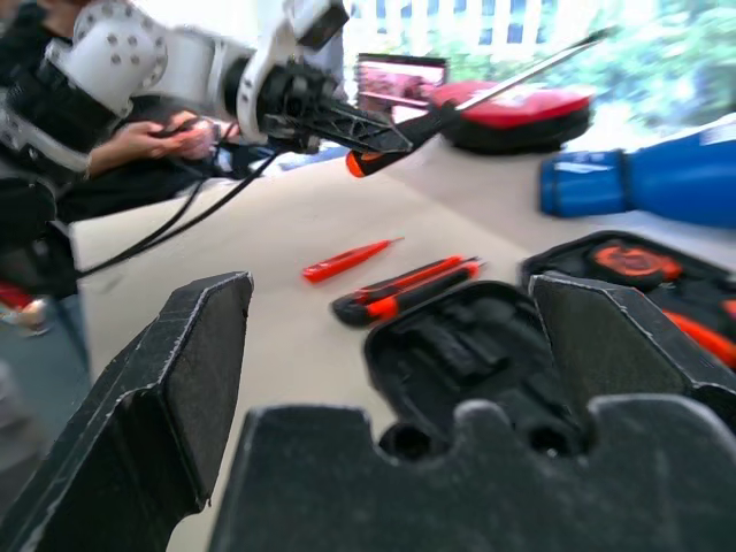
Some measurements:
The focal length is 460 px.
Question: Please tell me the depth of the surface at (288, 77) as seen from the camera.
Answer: Roughly 0.303m from the viewpoint.

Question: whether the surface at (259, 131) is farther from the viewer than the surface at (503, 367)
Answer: Yes.

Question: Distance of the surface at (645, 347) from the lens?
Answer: I'd say 0.065m.

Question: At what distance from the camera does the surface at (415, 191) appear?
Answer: Looks like 0.512m.

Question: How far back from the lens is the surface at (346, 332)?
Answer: Maybe 0.320m.

